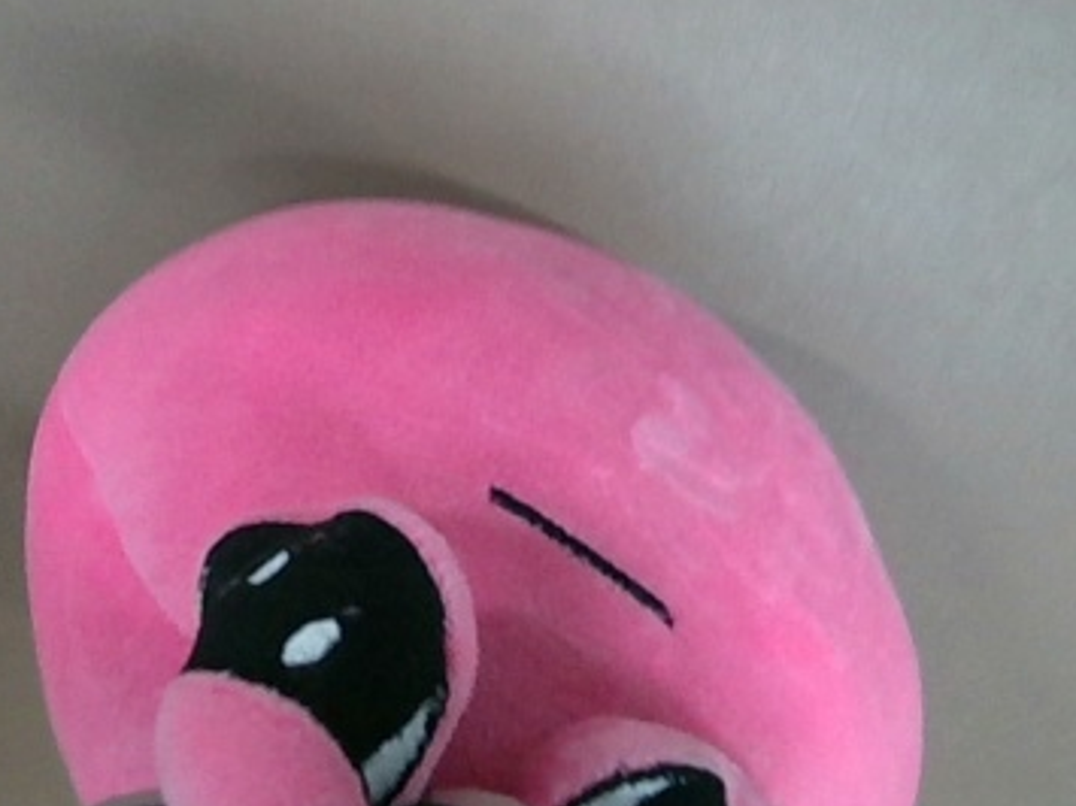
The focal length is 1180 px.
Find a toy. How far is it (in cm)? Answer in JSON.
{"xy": [374, 628], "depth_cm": 13.2}
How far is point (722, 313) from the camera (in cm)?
27.7
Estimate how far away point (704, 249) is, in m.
0.28
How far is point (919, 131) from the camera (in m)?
0.26
